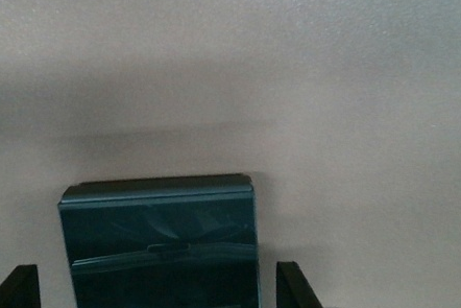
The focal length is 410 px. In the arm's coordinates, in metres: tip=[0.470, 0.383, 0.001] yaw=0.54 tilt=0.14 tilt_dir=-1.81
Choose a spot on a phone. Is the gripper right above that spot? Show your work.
Phone: at (162, 279)
Spot straight below the gripper: (158, 270)
Error right in the picture ≈ 0.005 m
Error up in the picture ≈ 0.008 m, after correcting for the viewing angle (in raw pixels, the point is below the landing spot)
Picture right, in the arm's axes = (cos(yaw), sin(yaw)) = (cos(0.54), sin(0.54)) = (0.858, 0.514)
Picture up, in the arm's axes = (-sin(yaw), cos(yaw)) = (-0.514, 0.858)
Move = error right · picture right + error up · picture up = 0.005 · (0.858, 0.514) + 0.008 · (-0.514, 0.858) = (0.000, 0.009) m
Target = tip + move = (0.470, 0.383) + (0.000, 0.009) = (0.470, 0.392) m
Distance to move = √(0.000² + 0.009²) = 0.009 m
Lined up (within 0.02 m)? 0.009 < 0.02, so yes
